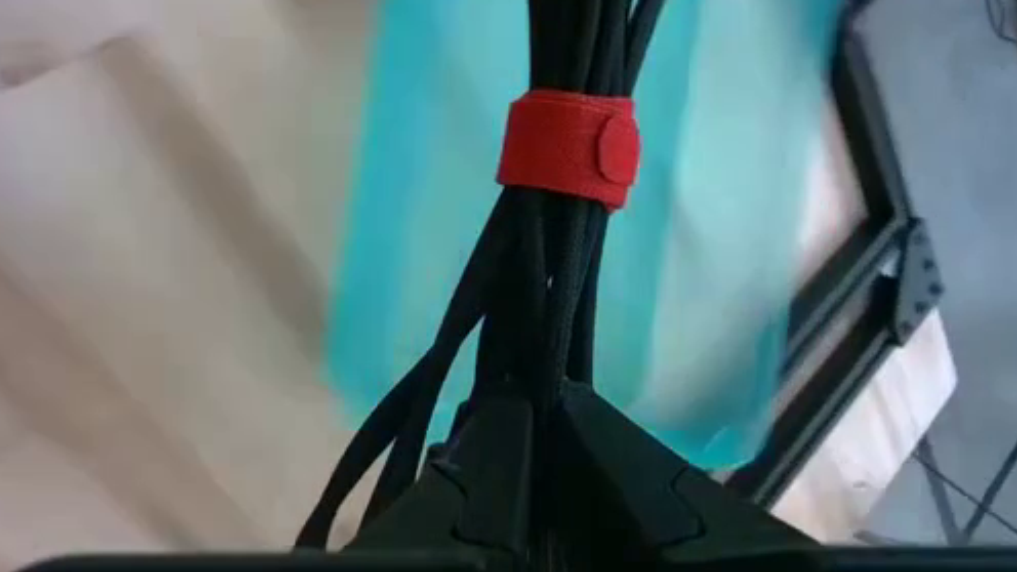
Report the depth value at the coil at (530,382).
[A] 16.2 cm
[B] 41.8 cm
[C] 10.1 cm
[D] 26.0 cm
C
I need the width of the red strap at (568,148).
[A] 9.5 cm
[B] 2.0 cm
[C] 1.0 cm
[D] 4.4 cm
B
